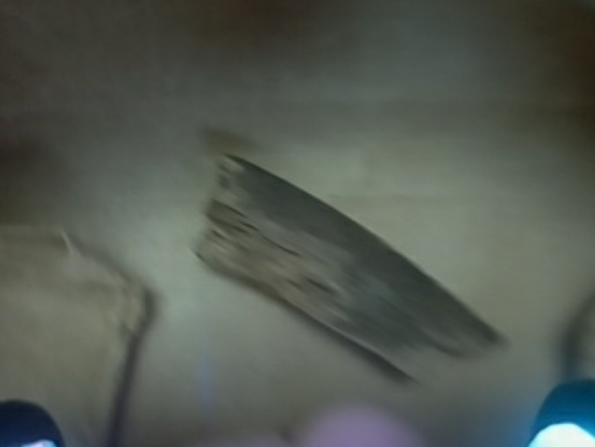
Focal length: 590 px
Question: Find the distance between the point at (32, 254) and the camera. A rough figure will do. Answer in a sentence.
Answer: Looking through the camera, the point at (32, 254) is about 0.12 m away.

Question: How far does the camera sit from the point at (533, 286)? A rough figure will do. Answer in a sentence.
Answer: In camera coordinates, the point at (533, 286) has a depth of 0.13 m.

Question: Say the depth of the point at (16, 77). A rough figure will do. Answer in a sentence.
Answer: Seen from the camera, the point at (16, 77) lies at a depth of 0.11 m.

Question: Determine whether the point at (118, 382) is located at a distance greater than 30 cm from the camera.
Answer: no

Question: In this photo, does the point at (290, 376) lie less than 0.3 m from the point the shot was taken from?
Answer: yes

